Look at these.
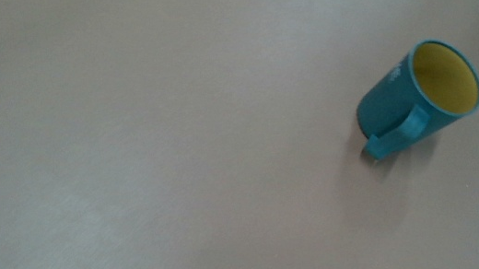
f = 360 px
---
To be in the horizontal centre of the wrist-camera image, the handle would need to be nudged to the left.
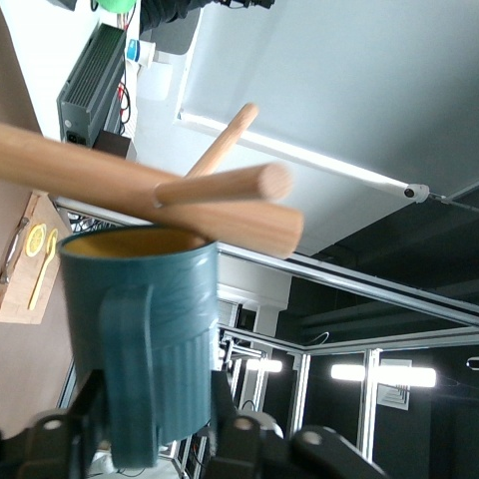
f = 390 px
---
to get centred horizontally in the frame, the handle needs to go right.
